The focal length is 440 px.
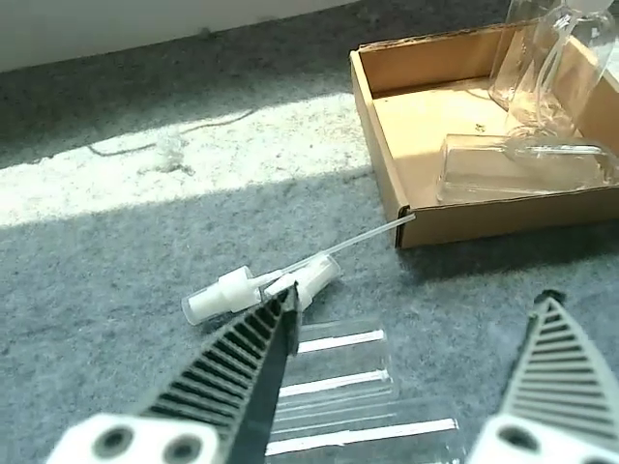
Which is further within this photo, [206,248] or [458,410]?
[206,248]

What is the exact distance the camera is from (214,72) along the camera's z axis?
0.386m

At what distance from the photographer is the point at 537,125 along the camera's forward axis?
30.9cm

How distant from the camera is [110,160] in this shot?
13.19 inches

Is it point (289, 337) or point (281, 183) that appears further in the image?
point (281, 183)

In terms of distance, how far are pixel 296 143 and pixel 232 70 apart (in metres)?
0.114

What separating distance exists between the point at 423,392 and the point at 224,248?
143 mm

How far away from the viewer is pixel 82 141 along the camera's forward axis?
352 millimetres

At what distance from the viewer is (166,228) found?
292mm

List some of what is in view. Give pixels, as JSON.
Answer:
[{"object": "clear bottle", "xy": [338, 388]}]

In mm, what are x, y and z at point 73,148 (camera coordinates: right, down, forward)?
(-186, -66, 348)

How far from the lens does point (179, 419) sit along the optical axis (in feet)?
0.271

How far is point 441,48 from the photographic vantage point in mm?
326

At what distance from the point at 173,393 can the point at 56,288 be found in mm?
227

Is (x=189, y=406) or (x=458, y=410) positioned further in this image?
(x=458, y=410)

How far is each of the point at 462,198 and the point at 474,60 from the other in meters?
0.125

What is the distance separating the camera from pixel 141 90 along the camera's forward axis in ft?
1.254

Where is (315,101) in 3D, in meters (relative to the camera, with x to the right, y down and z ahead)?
(0.006, -0.104, 0.350)
